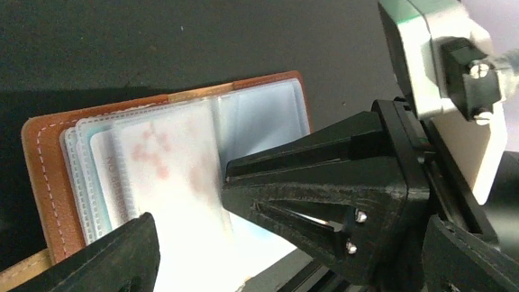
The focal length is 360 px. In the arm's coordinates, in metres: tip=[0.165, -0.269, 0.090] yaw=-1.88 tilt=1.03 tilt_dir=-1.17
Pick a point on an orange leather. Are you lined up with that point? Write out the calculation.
Orange leather: at (40, 131)
Spot straight below the gripper: (153, 215)
Error right in the picture: about -0.040 m
Error up in the picture: about 0.031 m
Picture right, in the arm's axes = (cos(yaw), sin(yaw)) = (cos(-1.88), sin(-1.88)) = (-0.304, -0.953)
Picture up, in the arm's axes = (-sin(yaw), cos(yaw)) = (0.953, -0.304)
Move = error right * picture right + error up * picture up = -0.040 * (-0.304, -0.953) + 0.031 * (0.953, -0.304) = (0.042, 0.029) m
New position = tip + move = (0.165, -0.269) + (0.042, 0.029) = (0.207, -0.240) m
Distance to move = sqrt(0.042^2 + 0.029^2) = 0.051 m
Lined up (within 0.02 m)? 0.051 >= 0.02, so no
